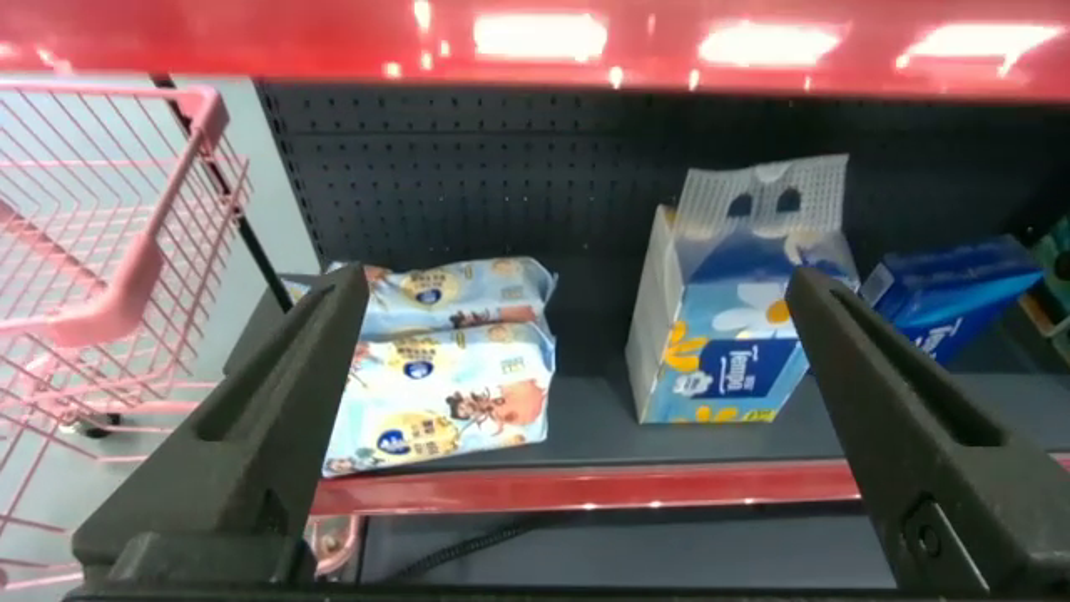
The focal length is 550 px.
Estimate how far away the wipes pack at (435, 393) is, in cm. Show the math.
Actual size: about 10.8 cm
Opposite edges: (427, 332), (444, 455)
Size in pixels = sqrt((444 - 427)^2 + (455 - 332)^2) = 124 px
Distance = focal length * actual size / size in pixels = 550 * 10.8 / 124 = 47.9 cm
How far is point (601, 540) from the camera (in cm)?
83.7
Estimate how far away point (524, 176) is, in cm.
61.4
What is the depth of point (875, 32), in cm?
20.5
